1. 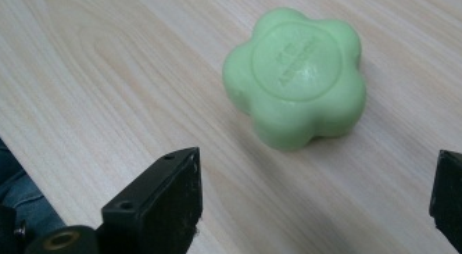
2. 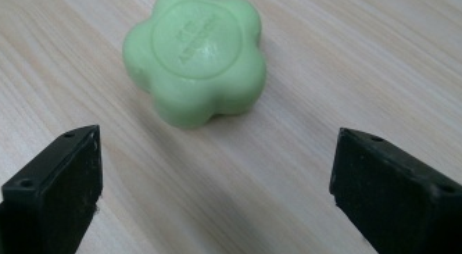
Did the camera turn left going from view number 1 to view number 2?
no

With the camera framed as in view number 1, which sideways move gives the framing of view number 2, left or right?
right

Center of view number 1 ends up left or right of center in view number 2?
left

